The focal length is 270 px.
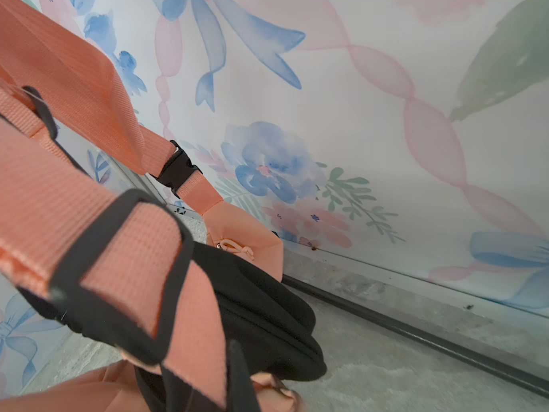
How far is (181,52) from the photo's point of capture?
0.303 m

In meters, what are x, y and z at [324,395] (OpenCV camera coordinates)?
(0.054, 0.202, 0.323)

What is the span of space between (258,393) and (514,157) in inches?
9.74

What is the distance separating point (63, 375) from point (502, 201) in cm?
65.9

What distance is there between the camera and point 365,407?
308mm

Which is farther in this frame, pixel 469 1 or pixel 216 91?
pixel 216 91

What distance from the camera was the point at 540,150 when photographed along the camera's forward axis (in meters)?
0.229

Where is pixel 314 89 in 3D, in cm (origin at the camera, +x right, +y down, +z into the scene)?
(3.6, -10.6, 26.9)

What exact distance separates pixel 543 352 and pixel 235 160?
0.389 m

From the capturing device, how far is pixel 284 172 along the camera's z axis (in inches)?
14.74

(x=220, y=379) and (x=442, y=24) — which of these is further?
(x=442, y=24)

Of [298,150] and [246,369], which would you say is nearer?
[246,369]

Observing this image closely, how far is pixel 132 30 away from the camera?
0.308 m

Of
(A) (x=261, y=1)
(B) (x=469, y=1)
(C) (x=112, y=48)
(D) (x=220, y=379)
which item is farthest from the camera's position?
(C) (x=112, y=48)

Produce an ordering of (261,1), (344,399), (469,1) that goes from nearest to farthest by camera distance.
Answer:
1. (469,1)
2. (261,1)
3. (344,399)

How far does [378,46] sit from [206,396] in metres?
0.241

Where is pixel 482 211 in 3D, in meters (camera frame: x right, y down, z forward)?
(0.187, 0.005, 0.284)

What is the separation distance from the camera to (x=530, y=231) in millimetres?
277

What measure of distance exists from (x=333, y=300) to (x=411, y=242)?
0.116m

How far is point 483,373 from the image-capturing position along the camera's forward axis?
0.306 metres

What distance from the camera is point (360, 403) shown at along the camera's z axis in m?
0.312

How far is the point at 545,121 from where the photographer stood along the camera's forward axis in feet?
0.702

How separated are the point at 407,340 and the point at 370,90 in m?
0.262
